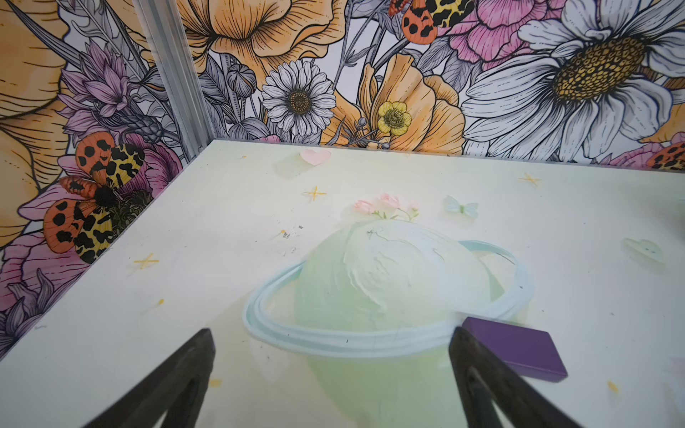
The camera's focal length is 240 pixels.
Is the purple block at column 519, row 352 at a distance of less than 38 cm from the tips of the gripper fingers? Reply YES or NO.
YES
